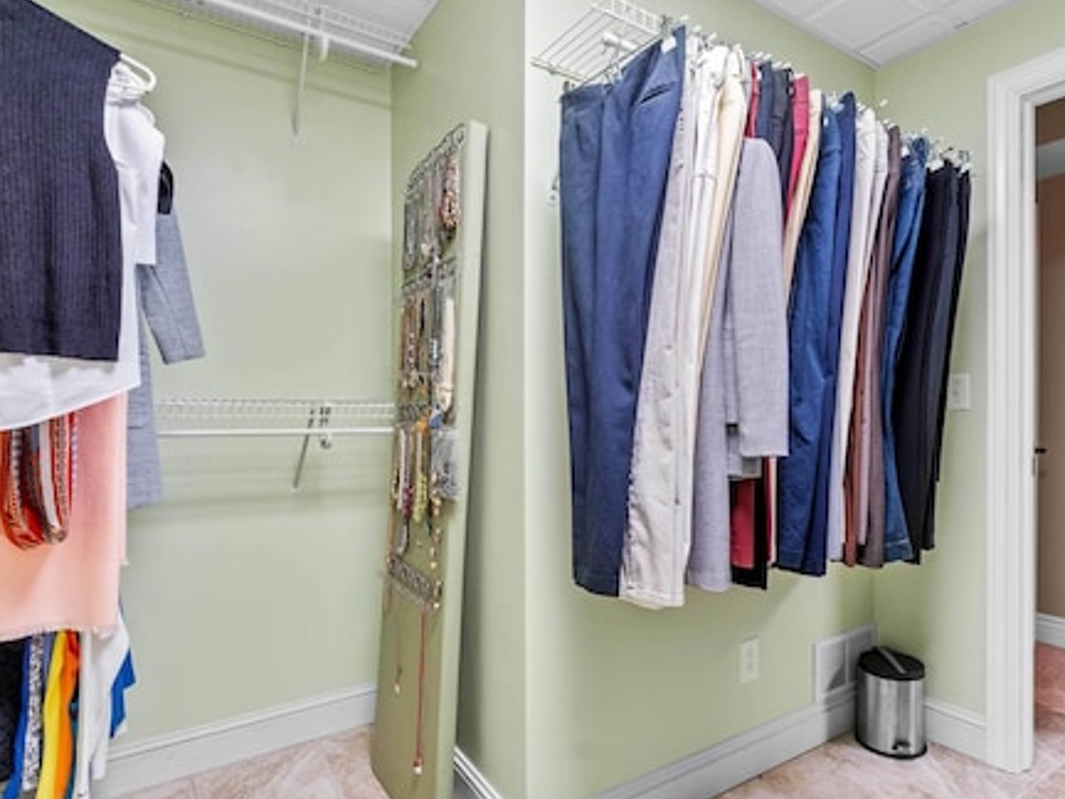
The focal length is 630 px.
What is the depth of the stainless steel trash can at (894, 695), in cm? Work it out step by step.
Edges: (890, 648), (890, 757)
True size: about 35.3 cm
Size in the image = 757 - 648 = 109 px
Depth = focal length * true size / size in the image = 630 * 35.3 / 109 = 204.0 cm
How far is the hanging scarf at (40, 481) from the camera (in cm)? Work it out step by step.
Edges: (36, 424), (32, 548)
True size: about 23.9 cm
Size in the image = sqrt((36 - 32)^2 + (548 - 424)^2) = 124 px
Depth = focal length * true size / size in the image = 630 * 23.9 / 124 = 121.4 cm
